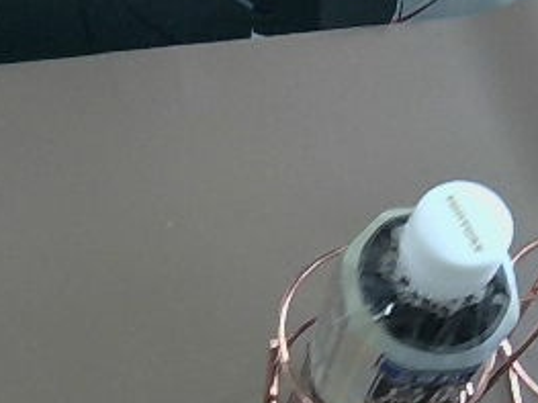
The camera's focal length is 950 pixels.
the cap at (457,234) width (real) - 3 centimetres
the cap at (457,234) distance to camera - 28 centimetres
